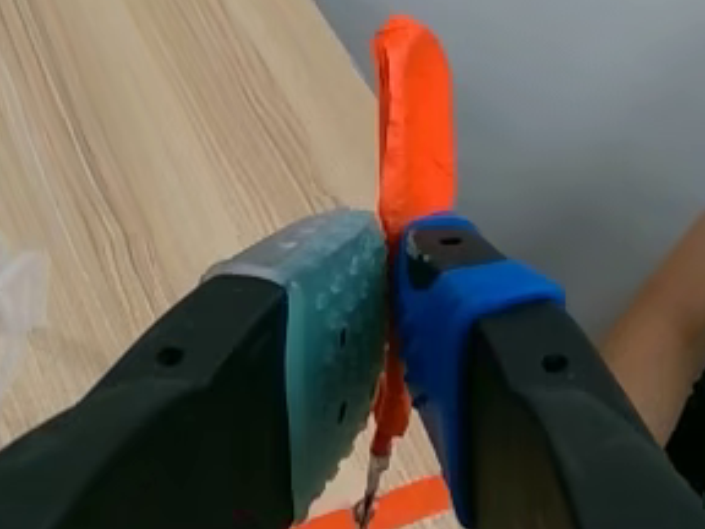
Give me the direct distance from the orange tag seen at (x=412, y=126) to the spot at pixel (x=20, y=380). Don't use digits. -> four hundred six millimetres
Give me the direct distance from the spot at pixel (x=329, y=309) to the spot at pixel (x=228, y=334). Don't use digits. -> twenty-one millimetres
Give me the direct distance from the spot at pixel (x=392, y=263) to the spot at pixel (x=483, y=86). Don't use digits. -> eight hundred seventy-seven millimetres
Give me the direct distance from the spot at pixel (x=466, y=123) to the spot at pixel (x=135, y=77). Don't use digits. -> four hundred forty-one millimetres
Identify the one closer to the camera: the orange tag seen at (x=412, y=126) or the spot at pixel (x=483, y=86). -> the orange tag seen at (x=412, y=126)
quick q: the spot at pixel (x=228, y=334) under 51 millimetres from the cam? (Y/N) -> N
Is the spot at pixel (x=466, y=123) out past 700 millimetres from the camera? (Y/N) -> Y
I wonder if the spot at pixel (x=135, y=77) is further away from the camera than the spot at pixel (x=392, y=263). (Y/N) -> Y
